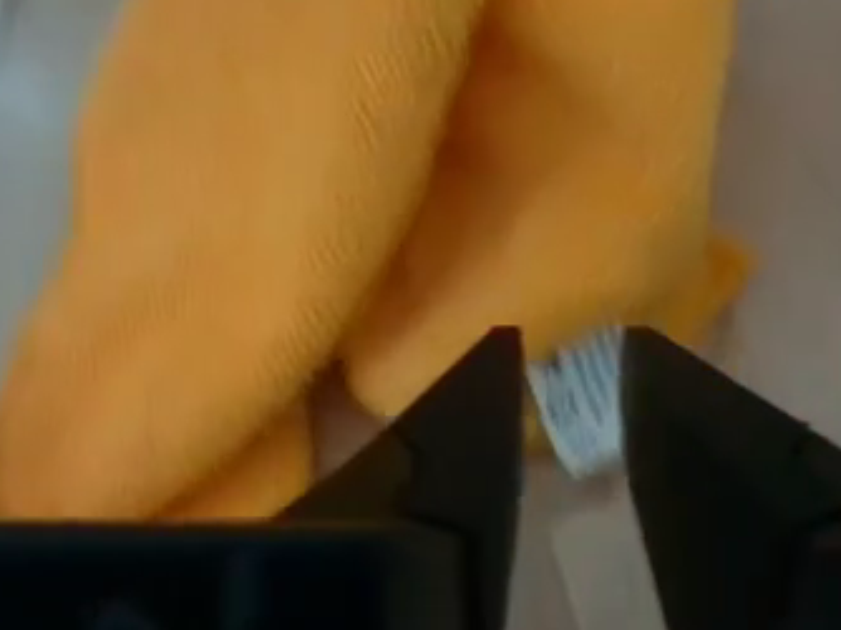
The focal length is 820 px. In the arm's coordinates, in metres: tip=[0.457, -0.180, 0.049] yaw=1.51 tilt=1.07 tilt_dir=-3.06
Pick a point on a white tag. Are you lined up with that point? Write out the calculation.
White tag: pixel (575, 376)
Spot straight below the gripper: (634, 494)
Offset right in the picture ≈ -0.006 m
Offset up in the picture ≈ 0.015 m
Picture right, in the arm's axes = (cos(yaw), sin(yaw)) = (cos(1.51), sin(1.51)) = (0.061, 0.998)
Picture up, in the arm's axes = (-sin(yaw), cos(yaw)) = (-0.998, 0.061)
Move = offset right × picture right + offset up × picture up = -0.006 × (0.061, 0.998) + 0.015 × (-0.998, 0.061) = (-0.015, -0.005) m
Target = tip + move = (0.457, -0.180) + (-0.015, -0.005) = (0.442, -0.185) m
Length of the move = √((-0.015)² + (-0.005)²) = 0.016 m
Lined up (within 0.02 m)? 0.016 < 0.02, so yes
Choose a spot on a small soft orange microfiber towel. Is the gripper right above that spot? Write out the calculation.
Small soft orange microfiber towel: pixel (401, 114)
Spot straight below the gripper: (634, 494)
Offset right in the picture ≈ -0.022 m
Offset up in the picture ≈ 0.040 m
Picture right, in the arm's axes = (cos(yaw), sin(yaw)) = (cos(1.51), sin(1.51)) = (0.061, 0.998)
Picture up, in the arm's axes = (-sin(yaw), cos(yaw)) = (-0.998, 0.061)
Move = offset right × picture right + offset up × picture up = -0.022 × (0.061, 0.998) + 0.040 × (-0.998, 0.061) = (-0.041, -0.020) m
Target = tip + move = (0.457, -0.180) + (-0.041, -0.020) = (0.416, -0.200) m
Length of the move = √((-0.041)² + (-0.020)²) = 0.046 m
Lined up (within 0.02 m)? 0.046 ≥ 0.02, so no
